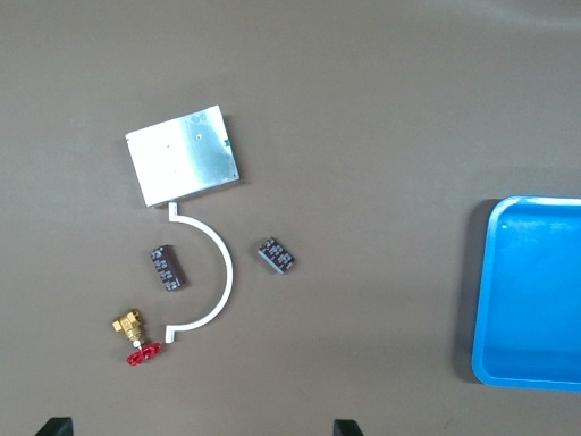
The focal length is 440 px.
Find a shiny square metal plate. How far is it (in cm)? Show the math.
Position in the image: (183, 158)
Edges: (136, 171), (230, 142)
Apparent span = sqrt((230 - 136)^2 + (171 - 142)^2) = 98 px
Actual span ≈ 12.9 cm
Depth = focal length * actual span / apparent span = 440 * 12.9 / 98 = 57.9 cm
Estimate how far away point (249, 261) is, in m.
0.632
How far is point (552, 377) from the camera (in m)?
0.613
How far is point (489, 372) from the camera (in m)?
0.609
